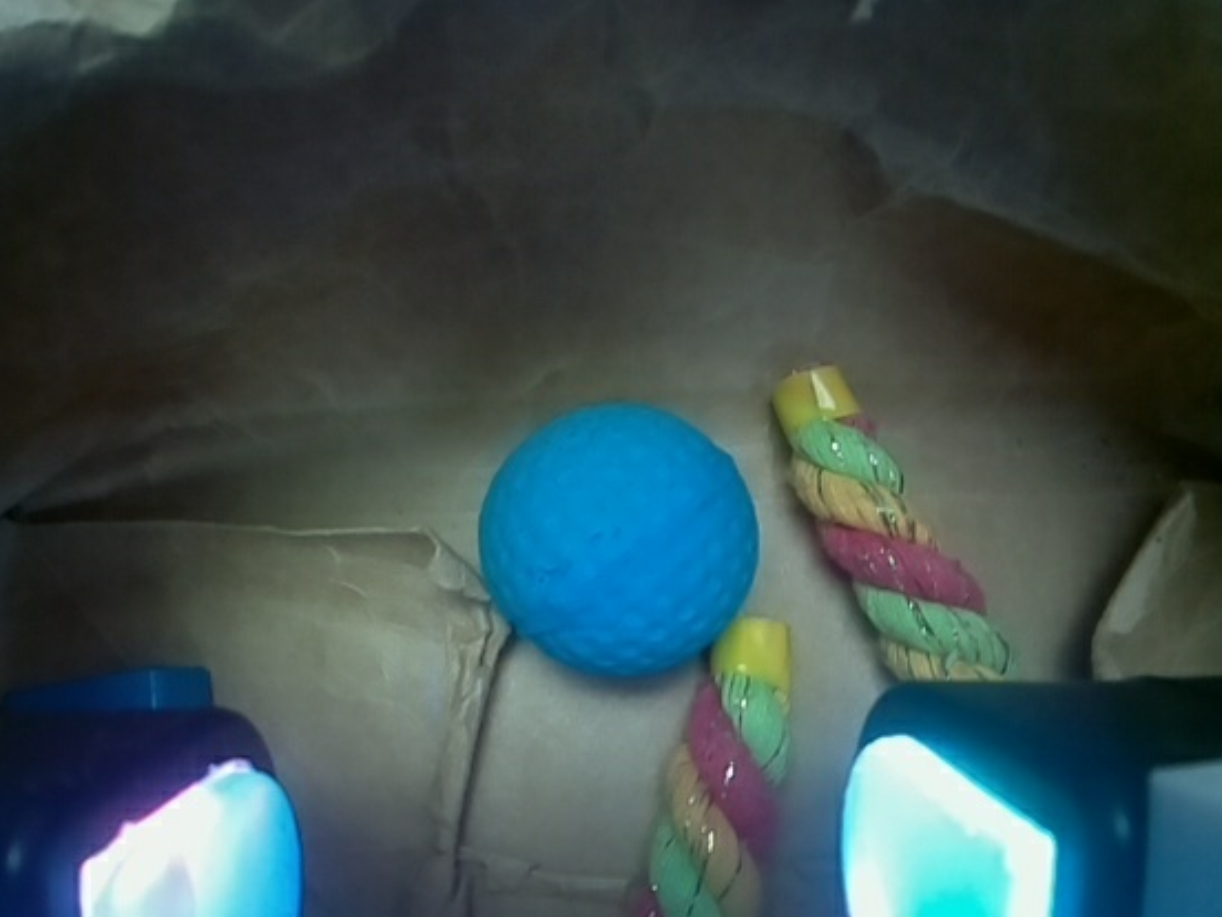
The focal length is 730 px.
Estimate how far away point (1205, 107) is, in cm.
7.3
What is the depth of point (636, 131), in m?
0.098
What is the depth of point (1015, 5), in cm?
7.3
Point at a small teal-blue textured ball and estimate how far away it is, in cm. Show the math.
Location: (620, 534)
Edge pixels: (506, 463), (734, 616)
Apparent span = sqrt((734 - 506)**2 + (616 - 463)**2) = 275 px
Physical span ~ 3.8 cm
Depth = focal length * physical span / apparent span = 730 * 3.8 / 275 = 10.1 cm
